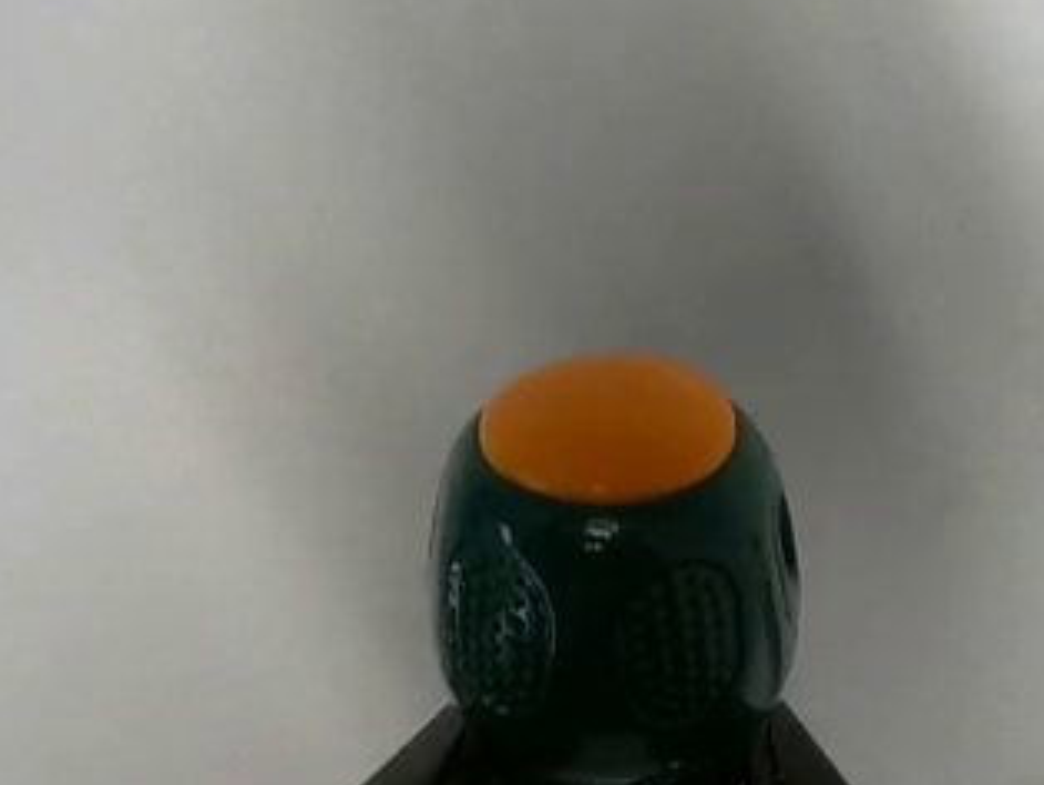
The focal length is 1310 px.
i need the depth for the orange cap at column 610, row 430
approximately 4.3 in
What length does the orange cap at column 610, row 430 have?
approximately 0.9 in
